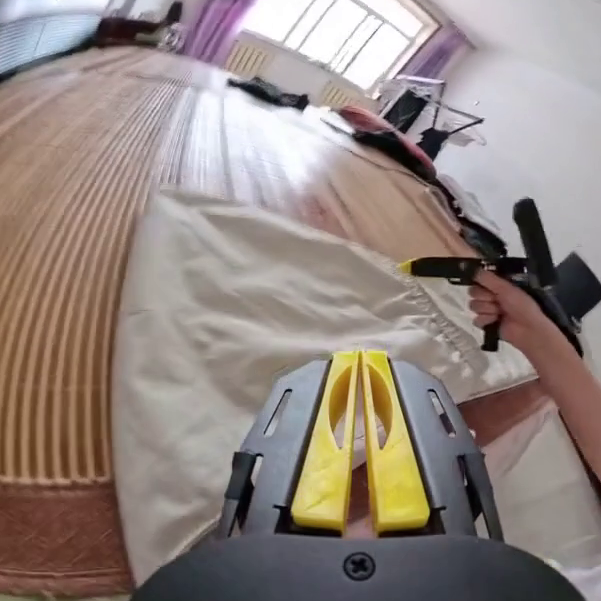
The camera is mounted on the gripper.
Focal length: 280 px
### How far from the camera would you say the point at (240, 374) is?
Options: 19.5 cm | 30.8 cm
30.8 cm

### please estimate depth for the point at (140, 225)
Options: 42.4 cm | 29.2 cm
42.4 cm

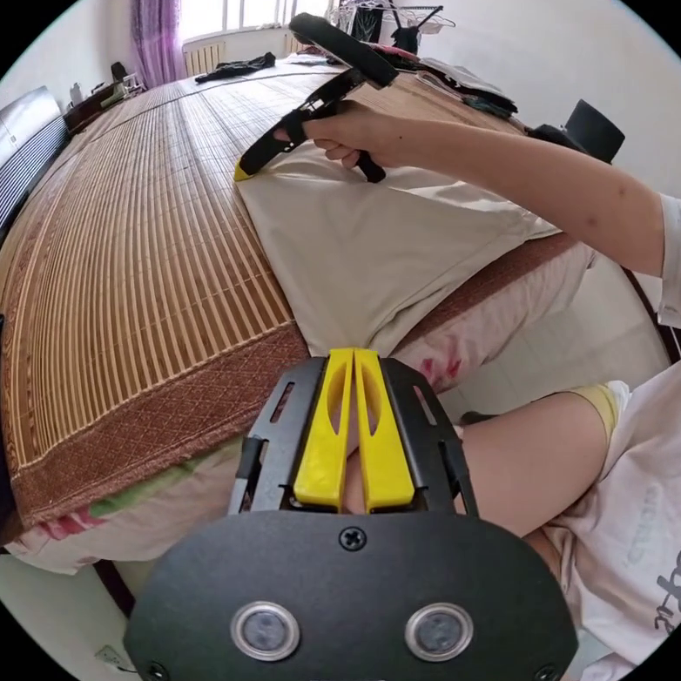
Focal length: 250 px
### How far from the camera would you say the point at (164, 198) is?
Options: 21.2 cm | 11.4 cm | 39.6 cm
39.6 cm

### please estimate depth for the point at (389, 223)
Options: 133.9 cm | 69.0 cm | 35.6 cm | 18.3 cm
35.6 cm

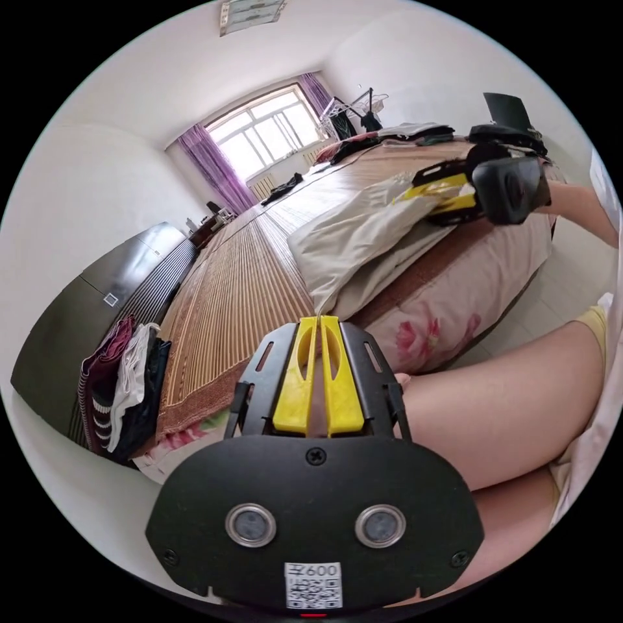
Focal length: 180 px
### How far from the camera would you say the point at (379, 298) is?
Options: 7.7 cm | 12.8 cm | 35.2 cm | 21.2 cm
35.2 cm

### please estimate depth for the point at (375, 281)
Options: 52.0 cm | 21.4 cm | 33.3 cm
33.3 cm

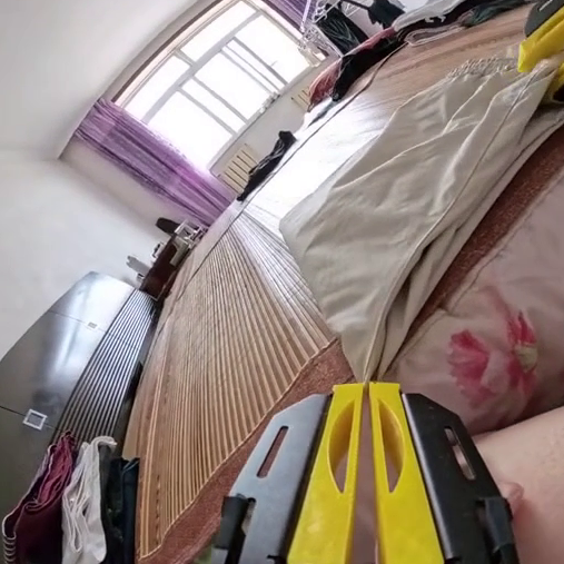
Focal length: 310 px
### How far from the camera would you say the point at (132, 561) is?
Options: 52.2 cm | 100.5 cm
52.2 cm

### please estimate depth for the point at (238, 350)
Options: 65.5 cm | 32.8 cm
65.5 cm

